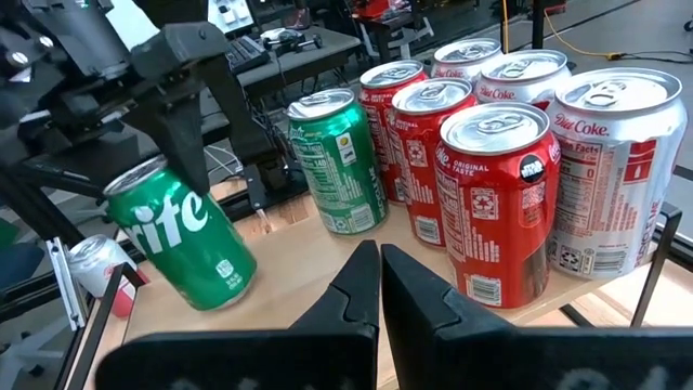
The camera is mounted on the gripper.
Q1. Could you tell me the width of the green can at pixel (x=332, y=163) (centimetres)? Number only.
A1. 5.9

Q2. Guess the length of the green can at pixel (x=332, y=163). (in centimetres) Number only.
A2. 12.4

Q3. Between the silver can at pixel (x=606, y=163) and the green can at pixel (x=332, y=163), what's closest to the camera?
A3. silver can

